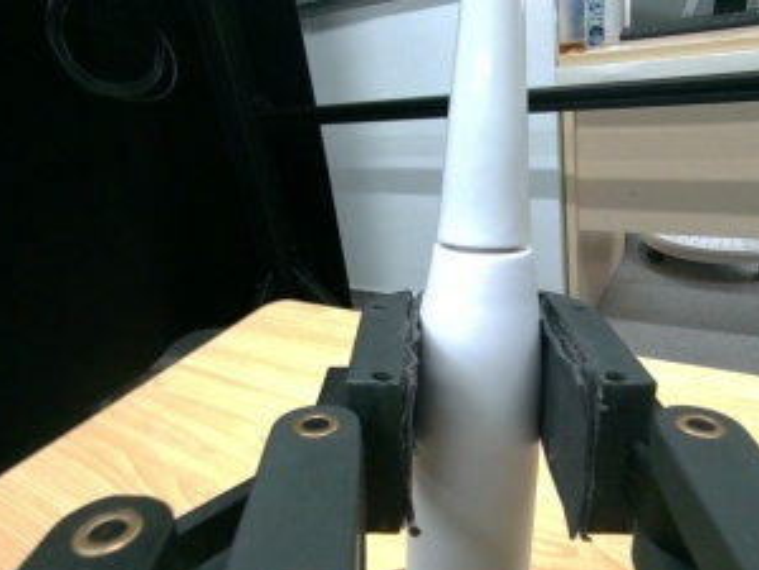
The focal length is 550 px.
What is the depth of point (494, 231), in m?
0.090
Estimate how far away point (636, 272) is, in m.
1.743
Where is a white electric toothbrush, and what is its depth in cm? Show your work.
Position in the image: (476, 424)
Endpoints: (424, 301), (537, 307)
Size in the image = √((537 − 424)² + (307 − 301)²) = 113 px
Physical size ≈ 2.0 cm
Distance from the camera = focal length × physical size / size in the image = 550 × 2.0 / 113 = 9.7 cm
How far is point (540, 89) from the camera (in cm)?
98.1
